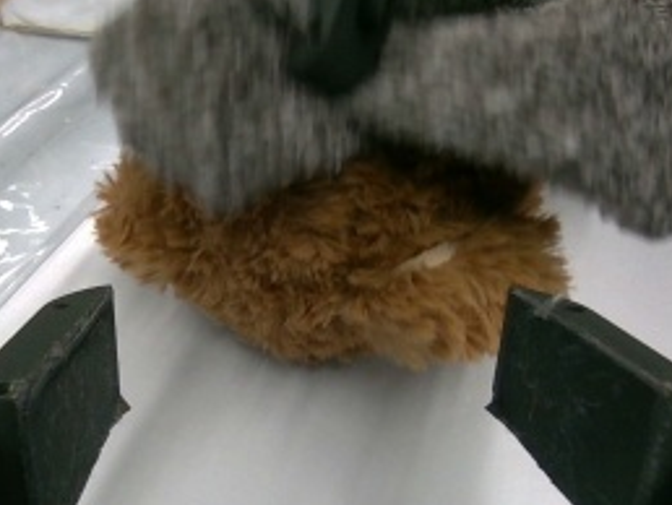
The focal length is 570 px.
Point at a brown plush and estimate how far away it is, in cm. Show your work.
Location: (329, 272)
Edges: (101, 243), (567, 267)
Span in the image = √((567 - 101)² + (267 - 243)²) = 467 px
Actual span ≈ 14.8 cm
Depth = focal length · actual span / span in the image = 570 · 14.8 / 467 = 18.1 cm
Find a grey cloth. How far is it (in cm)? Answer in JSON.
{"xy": [436, 89], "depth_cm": 12.2}
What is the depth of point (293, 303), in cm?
17.7
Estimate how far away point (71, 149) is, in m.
0.32
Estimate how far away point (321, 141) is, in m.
0.12
